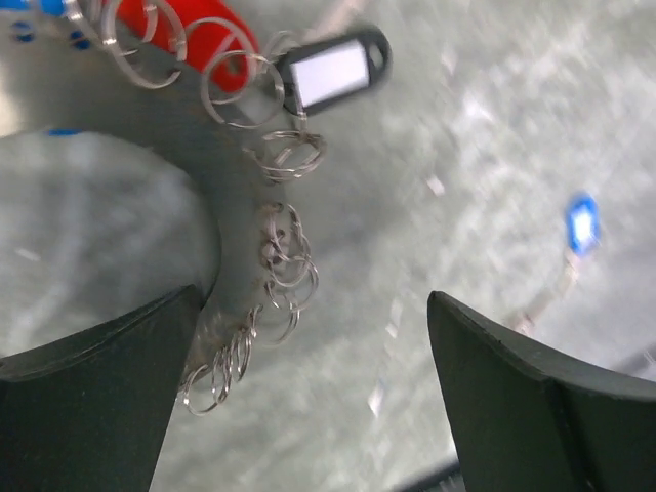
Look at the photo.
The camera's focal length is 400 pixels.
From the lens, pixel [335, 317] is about 19.9 centimeters away.
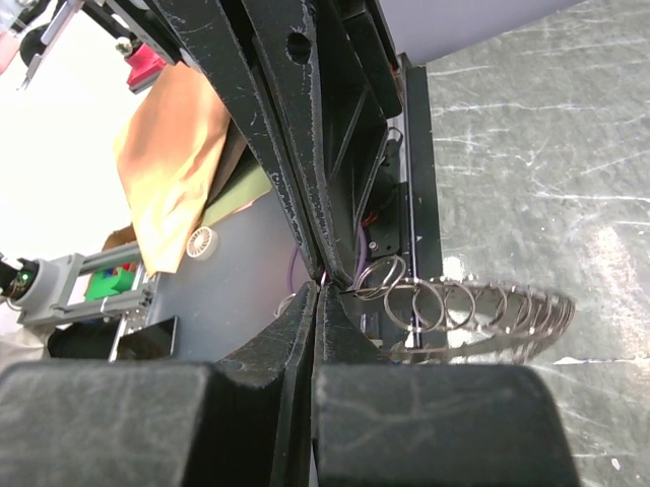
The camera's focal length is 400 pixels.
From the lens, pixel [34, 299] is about 84.9 centimeters away.
